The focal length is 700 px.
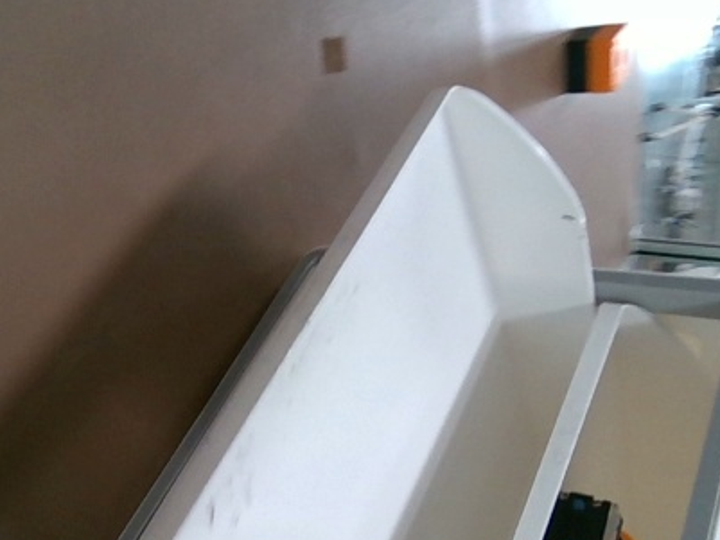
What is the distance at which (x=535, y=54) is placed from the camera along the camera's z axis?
2.982 ft

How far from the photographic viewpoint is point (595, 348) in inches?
15.14

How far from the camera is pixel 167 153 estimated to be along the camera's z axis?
0.394 m

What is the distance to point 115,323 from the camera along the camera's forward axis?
0.370 meters

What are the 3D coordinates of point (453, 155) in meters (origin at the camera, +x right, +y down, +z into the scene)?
(0.048, -0.059, 0.376)

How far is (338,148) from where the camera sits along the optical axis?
1.787 ft

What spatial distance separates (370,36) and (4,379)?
1.276 feet

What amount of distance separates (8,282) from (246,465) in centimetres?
14.6

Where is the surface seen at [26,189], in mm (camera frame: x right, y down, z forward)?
(-157, -38, 318)

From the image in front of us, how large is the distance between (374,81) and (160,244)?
261 millimetres

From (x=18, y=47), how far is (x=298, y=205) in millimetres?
232

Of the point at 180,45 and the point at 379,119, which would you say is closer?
the point at 180,45

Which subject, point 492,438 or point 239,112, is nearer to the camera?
point 492,438

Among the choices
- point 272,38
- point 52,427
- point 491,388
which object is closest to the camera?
point 52,427

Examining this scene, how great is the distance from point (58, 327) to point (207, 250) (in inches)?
4.51

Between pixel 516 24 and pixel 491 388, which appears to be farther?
pixel 516 24

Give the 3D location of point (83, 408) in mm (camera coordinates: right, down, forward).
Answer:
(-148, 74, 355)

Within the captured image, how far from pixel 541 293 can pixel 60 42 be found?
296 mm

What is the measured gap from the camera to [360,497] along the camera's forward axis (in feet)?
1.132

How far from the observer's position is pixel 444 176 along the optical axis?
1.235 ft

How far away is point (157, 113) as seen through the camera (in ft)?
1.263

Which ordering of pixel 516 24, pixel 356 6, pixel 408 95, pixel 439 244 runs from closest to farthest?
pixel 439 244 → pixel 356 6 → pixel 408 95 → pixel 516 24

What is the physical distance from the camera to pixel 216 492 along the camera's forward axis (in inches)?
10.08
